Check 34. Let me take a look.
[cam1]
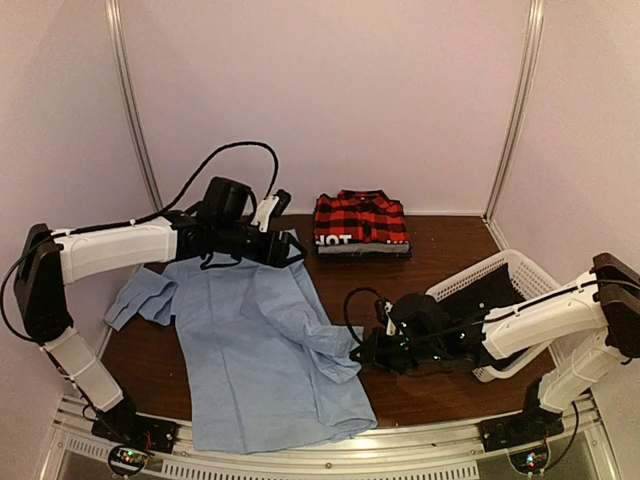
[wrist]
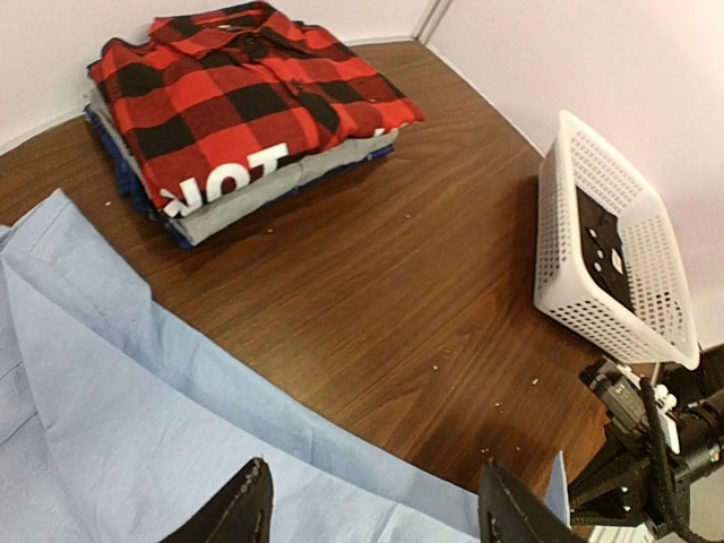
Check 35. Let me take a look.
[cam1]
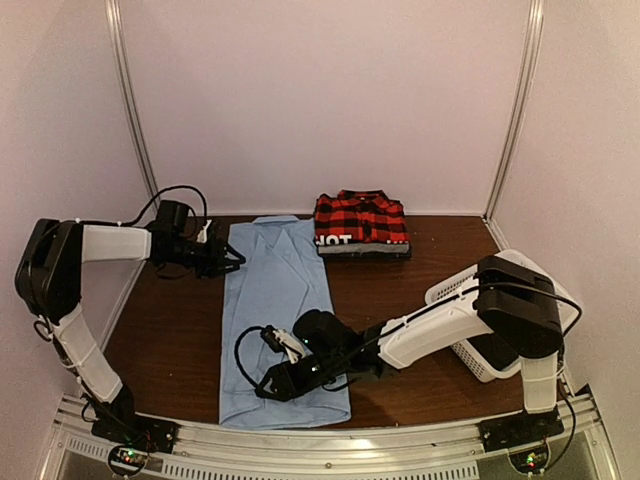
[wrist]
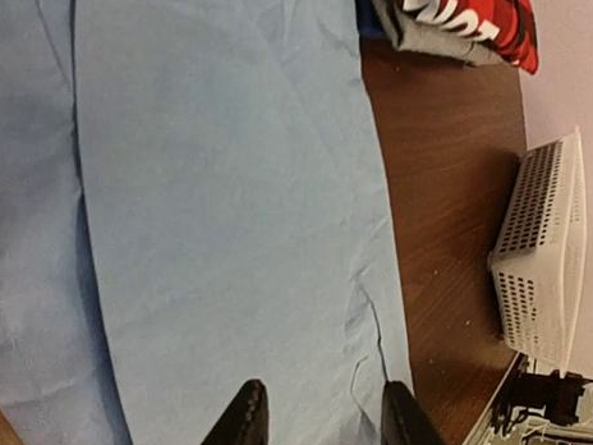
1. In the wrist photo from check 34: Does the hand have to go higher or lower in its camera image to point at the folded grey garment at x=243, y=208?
Move the hand up.
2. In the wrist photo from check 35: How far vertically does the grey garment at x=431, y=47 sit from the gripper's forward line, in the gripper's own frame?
Target offset 51mm up.
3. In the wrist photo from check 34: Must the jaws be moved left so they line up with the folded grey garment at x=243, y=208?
yes
